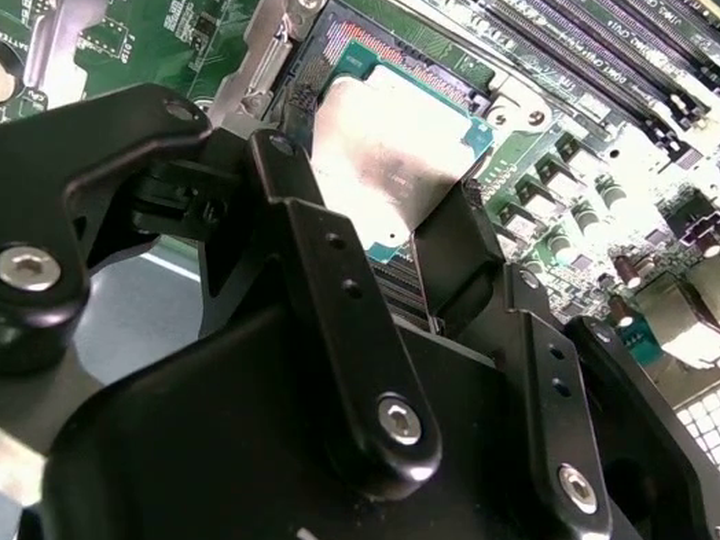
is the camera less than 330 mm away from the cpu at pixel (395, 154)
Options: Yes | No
Yes

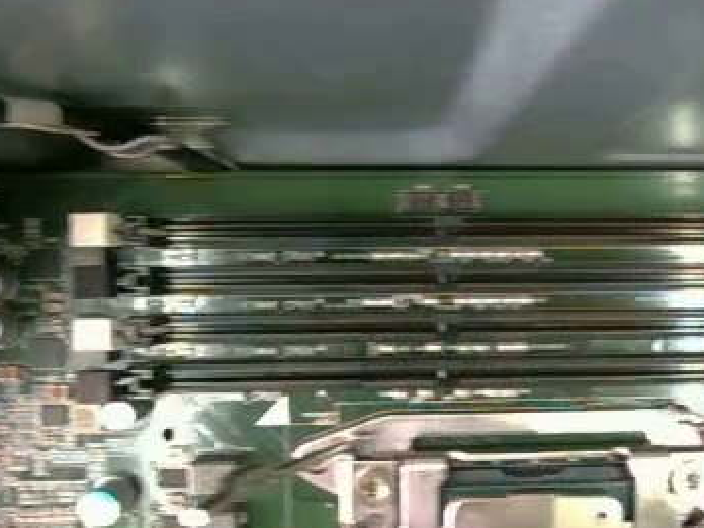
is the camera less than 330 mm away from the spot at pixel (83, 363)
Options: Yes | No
Yes

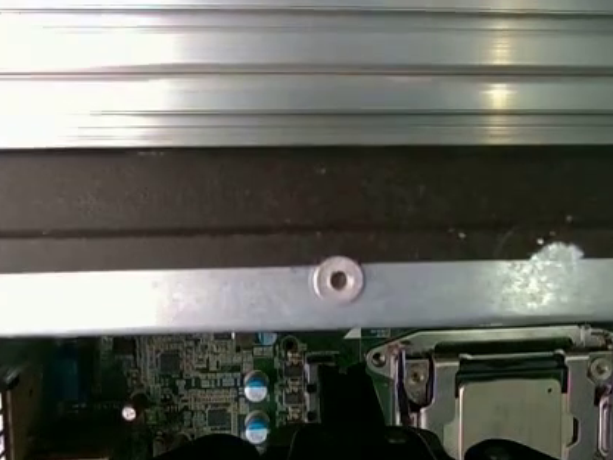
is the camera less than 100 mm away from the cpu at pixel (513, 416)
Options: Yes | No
No

